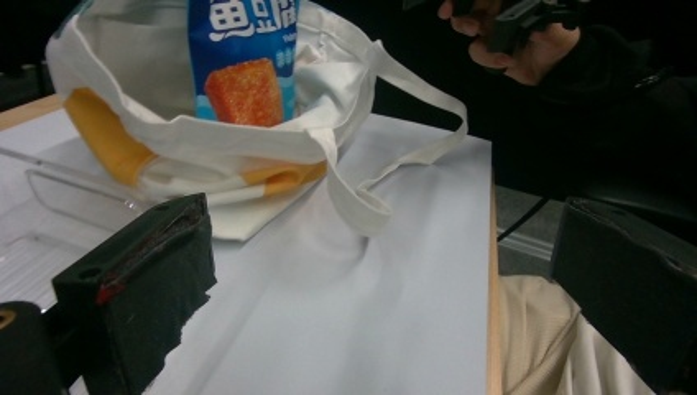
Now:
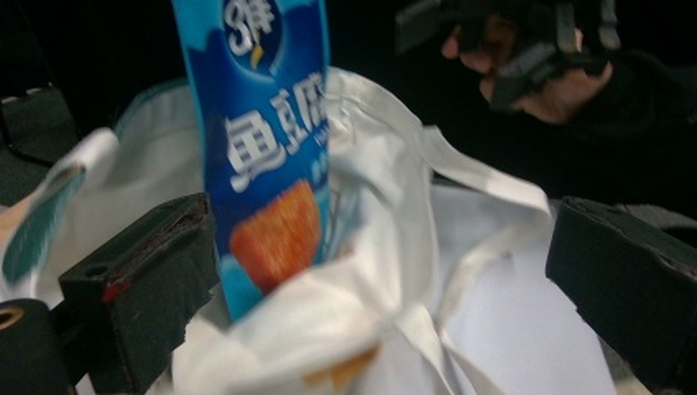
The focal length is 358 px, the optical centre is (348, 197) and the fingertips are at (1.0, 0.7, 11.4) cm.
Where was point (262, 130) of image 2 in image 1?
[237, 7]
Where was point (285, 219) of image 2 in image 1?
[250, 82]
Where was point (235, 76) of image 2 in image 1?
out of view
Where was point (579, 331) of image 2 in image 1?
[481, 211]
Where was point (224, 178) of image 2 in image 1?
[204, 29]
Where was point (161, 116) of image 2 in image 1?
out of view
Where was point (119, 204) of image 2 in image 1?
[130, 39]
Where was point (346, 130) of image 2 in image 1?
[320, 57]
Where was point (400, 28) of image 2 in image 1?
out of view
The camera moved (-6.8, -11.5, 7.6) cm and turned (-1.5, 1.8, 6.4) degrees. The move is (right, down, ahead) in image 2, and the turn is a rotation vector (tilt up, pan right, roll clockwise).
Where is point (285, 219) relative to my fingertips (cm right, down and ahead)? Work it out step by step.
In image 1: (250, 82)
Lens distortion: small
Without the rotation = (250, 82) rotated by (1.5, -1.8, -6.4) degrees = (224, 83)
Parallax in y = 83 - 219 = -136 px
Pixels from centre = 83 - 197 = -114 px
Depth = (focal length × move down - pixels from centre × move ahead) / parallax = (358 × (-11.5) - (-114) × 7.6) / (-136) = (-4117 - (-866.4)) / (-136) = -3250.6 / (-136) = 23.9 cm
Right of the camera = (x - centre x) × depth / focal length = (285 - 348) × 23.9 / 358 = -4.2 cm
Down from the camera = (y - centre y) × depth / focal length = (219 - 197) × 23.9 / 358 = 1.5 cm
From the fingertips = (right, down, depth) - fingertips = (-4.2, 1.5, 23.9) - (1.0, 0.7, 11.4) = (-5.2, 0.8, 12.5) cm
Between the fingers? no
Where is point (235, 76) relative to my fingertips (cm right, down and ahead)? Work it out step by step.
In image 1: out of view, so can't triangulate
Estimated depth ≈ 18.1 cm
Right of the camera = (x - centre x) × depth / focal length = (235 - 348) × 18.1 / 358 = -5.7 cm
Down from the camera = (y - centre y) × depth / focal length = (76 - 197) × 18.1 / 358 = -6.1 cm
From the fingertips = (right, down, depth) - fingertips = (-5.7, -6.1, 18.1) - (1.0, 0.7, 11.4) = (-6.7, -6.8, 6.7) cm
Between the fingers? no
